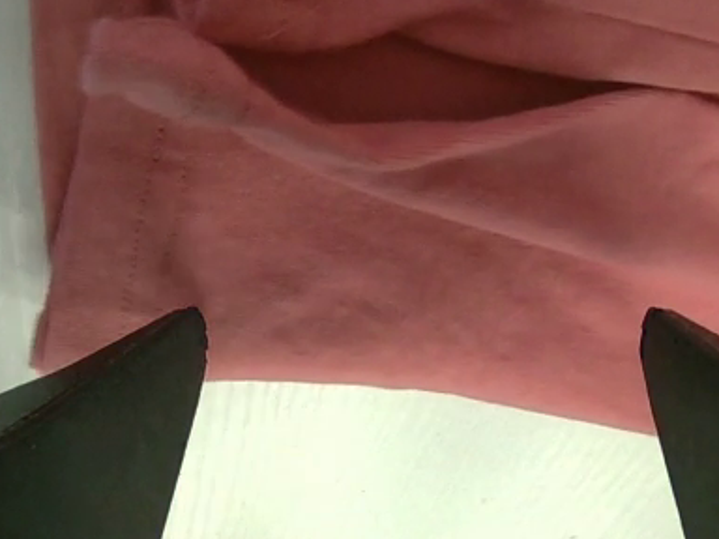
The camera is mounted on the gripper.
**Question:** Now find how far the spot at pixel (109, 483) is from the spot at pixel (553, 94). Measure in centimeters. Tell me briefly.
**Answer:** 10.7 centimetres or so.

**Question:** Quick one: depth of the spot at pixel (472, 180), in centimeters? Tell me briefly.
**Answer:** 15.6 centimetres, roughly.

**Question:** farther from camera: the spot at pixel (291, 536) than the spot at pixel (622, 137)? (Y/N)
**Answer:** Y

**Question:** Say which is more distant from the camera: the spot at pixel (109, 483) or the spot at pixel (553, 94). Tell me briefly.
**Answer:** The spot at pixel (553, 94), by depth.

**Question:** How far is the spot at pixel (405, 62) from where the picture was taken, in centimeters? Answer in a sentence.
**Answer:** The camera is 13.6 centimetres from the spot at pixel (405, 62).

